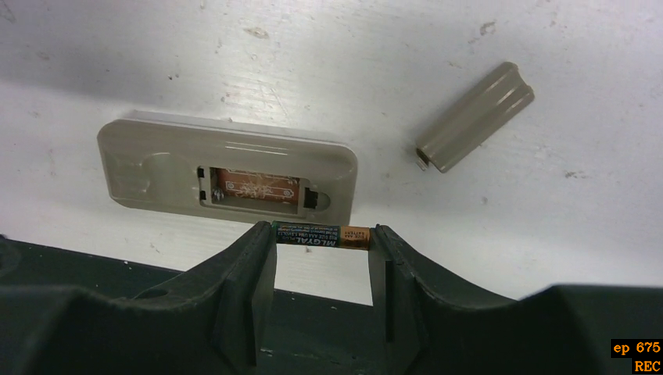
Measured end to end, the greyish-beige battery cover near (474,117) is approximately 6.0cm.
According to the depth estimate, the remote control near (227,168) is 16.6cm from the camera.
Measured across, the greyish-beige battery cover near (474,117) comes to 2.4cm.
